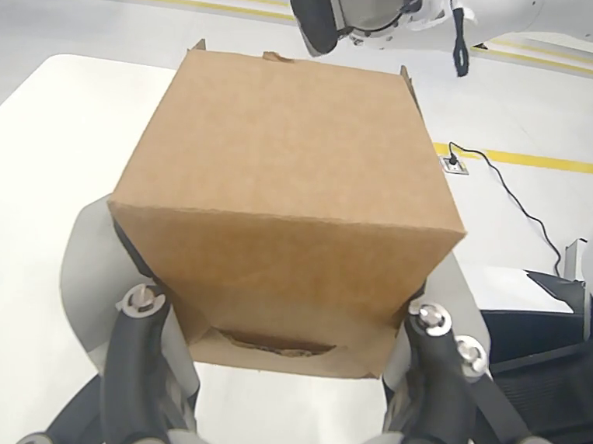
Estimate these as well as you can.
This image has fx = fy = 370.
Before I do anything, I need to know how wide the brown cardboard carton located at x=286, y=196 is.
a) 14 centimeters
b) 8 centimeters
b
Along the viewing direction, how far away is the brown cardboard carton located at x=286, y=196?
a) 42 centimeters
b) 25 centimeters
c) 8 centimeters
d) 14 centimeters
c
How long would the brown cardboard carton located at x=286, y=196 be if I held it up to a ruler?
a) 5 centimeters
b) 11 centimeters
b
